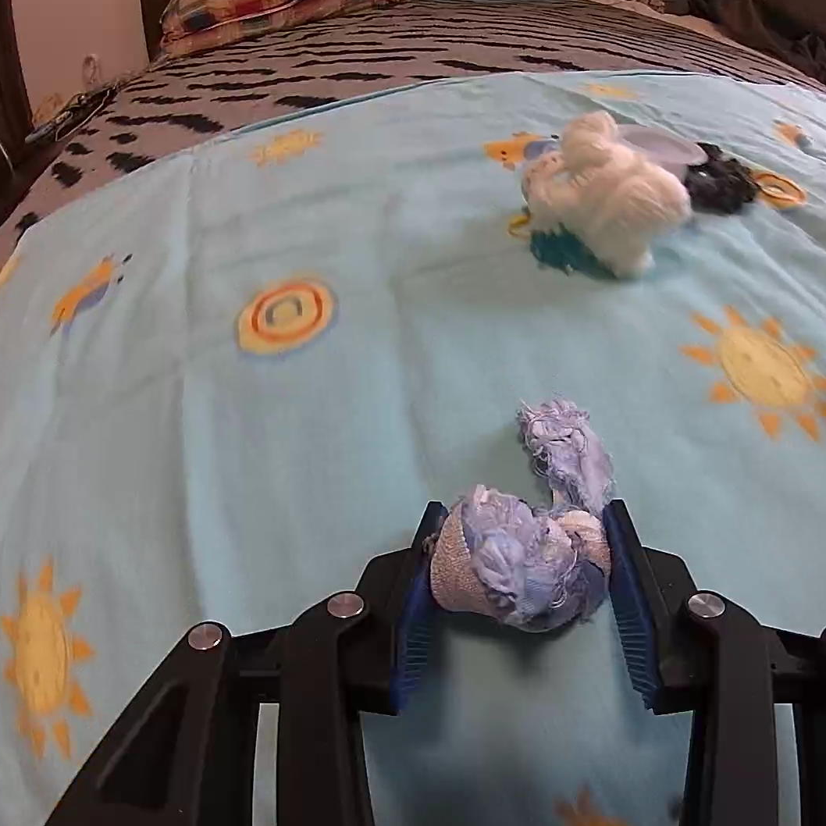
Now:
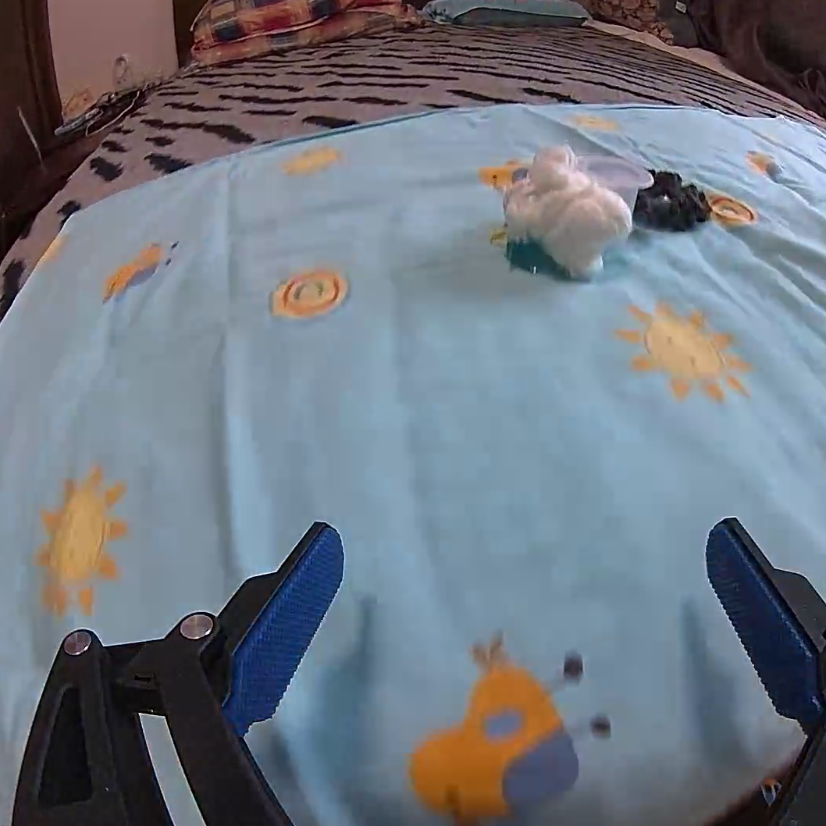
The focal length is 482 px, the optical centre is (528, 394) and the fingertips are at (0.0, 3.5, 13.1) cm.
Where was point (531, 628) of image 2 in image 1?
[623, 772]
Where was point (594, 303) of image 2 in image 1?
[650, 311]
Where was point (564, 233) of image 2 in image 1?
[611, 222]
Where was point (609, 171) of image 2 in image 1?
[650, 143]
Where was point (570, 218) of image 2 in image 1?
[617, 203]
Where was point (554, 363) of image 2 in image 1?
[614, 398]
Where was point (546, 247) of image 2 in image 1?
[586, 240]
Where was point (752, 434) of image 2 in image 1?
out of view
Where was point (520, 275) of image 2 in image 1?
[552, 276]
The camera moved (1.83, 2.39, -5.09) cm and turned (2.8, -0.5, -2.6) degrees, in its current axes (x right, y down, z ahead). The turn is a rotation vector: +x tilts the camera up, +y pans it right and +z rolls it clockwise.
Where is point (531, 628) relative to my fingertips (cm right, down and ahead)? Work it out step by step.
Match in image 1: (623, 772)
Lens distortion: too large to triangulate
Depth ≈ 13.1 cm
Right of the camera ≈ 0.1 cm
Down from the camera ≈ 6.9 cm
Offset = (right, down, depth) - fingertips = (0.1, 6.9, 13.1) - (0.0, 3.5, 13.1) = (0.1, 3.4, 0.0) cm
If I closed now, would that point be between the fingertips? no
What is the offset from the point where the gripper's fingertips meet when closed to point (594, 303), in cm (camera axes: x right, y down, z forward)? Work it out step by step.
Match in image 1: (650, 311)
Lens distortion: small
Without the rotation = (650, 311) rotated by (-2.8, 0.5, 2.6) degrees = (657, 341)
Shift in x = 657 - 594 = 63 px
Pixels from centre = 657 - 528 = 129 px
Depth = (focal length × move right - pixels from centre × move ahead) / shift = (482 × 1.83 - 129 × (-5.09)) / 63 = (882.06 - (-656.61)) / 63 = 1538.67 / 63 = 24.4 cm
Right of the camera = (x - centre x) × depth / focal length = (594 - 528) × 24.4 / 482 = 3.3 cm
Down from the camera = (y - centre y) × depth / focal length = (303 - 394) × 24.4 / 482 = -4.6 cm
Offset = (right, down, depth) - fingertips = (3.3, -4.6, 24.4) - (0.0, 3.5, 13.1) = (3.3, -8.1, 11.3) cm
If I closed now, would that point be between the fingertips? no
